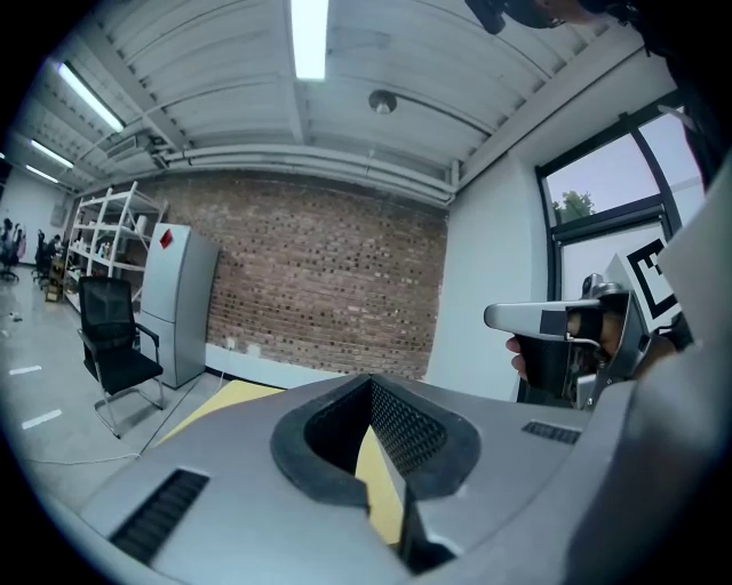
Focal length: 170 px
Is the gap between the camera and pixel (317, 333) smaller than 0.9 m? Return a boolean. False
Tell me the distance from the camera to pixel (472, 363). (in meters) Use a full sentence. The depth of pixel (472, 363) is 1.3 m.
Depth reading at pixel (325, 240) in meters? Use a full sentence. The camera's distance to pixel (325, 240) comes out to 1.8 m.
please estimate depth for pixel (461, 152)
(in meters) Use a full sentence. The camera is separated from pixel (461, 152) by 1.4 m.
